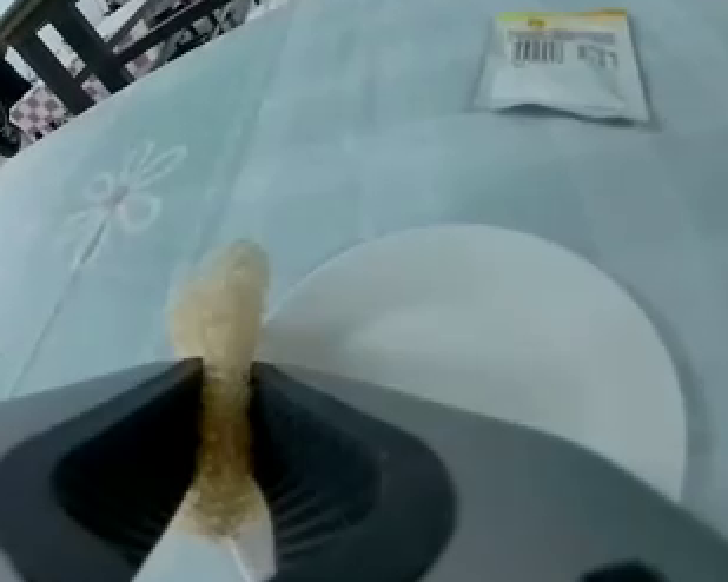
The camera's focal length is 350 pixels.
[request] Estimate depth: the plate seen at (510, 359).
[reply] 13 centimetres
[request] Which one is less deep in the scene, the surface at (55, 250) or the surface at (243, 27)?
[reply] The surface at (55, 250)
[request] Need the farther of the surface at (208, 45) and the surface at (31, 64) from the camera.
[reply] The surface at (31, 64)
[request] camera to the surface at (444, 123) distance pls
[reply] 19 centimetres
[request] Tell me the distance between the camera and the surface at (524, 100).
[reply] 18 centimetres
